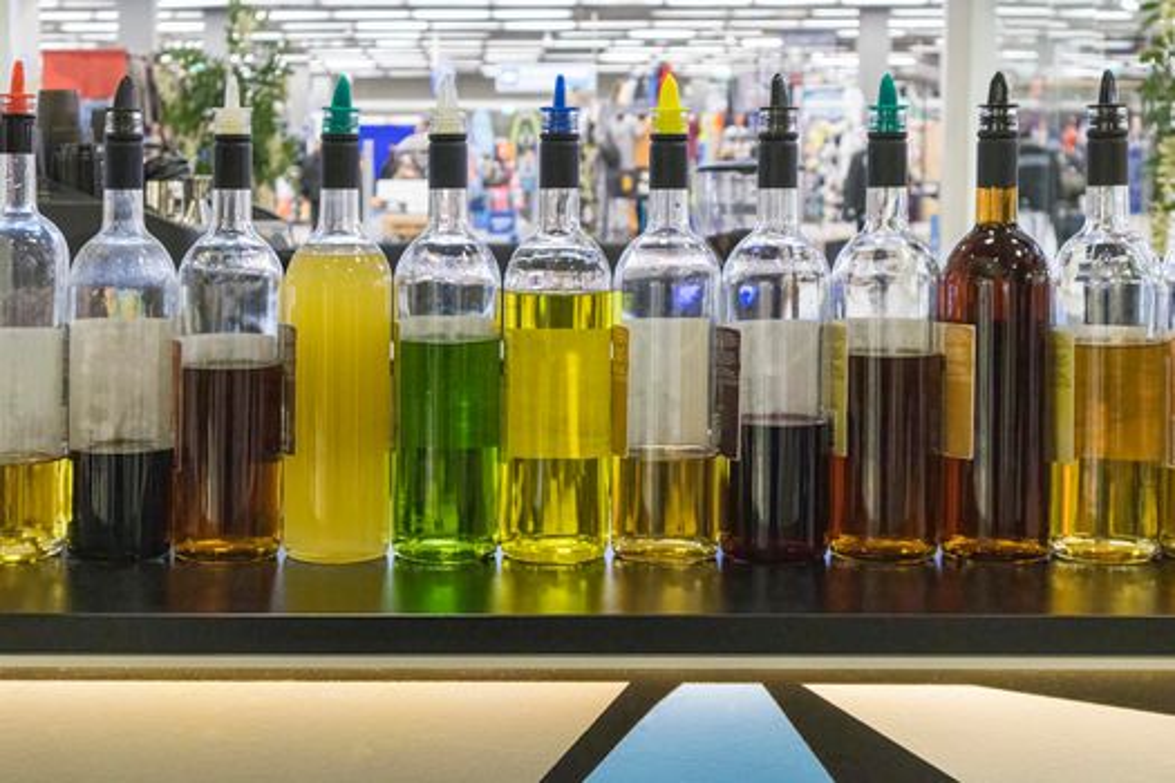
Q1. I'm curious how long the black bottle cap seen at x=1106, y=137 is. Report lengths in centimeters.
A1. 7.1 centimeters

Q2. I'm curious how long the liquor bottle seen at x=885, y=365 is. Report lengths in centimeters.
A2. 30.2 centimeters

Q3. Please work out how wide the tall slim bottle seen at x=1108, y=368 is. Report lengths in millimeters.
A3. 74 millimeters

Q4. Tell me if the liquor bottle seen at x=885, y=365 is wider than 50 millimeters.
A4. Yes

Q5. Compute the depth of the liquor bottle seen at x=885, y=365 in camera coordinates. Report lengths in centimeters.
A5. 154.2 centimeters

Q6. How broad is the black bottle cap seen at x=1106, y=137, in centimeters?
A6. 2.4 centimeters

